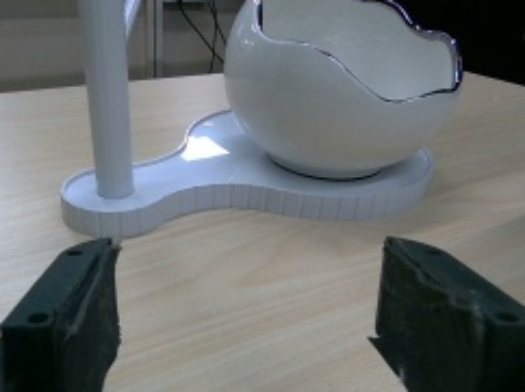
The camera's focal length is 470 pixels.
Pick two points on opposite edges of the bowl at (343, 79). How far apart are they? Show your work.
Real size ≈ 12.2 cm
Edge pixels: (230, 37), (439, 127)
Size in pixels = √((439 - 230)² + (127 - 37)²) = 228 px
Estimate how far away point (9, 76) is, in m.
1.391
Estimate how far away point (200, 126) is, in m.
0.343
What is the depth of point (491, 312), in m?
0.070
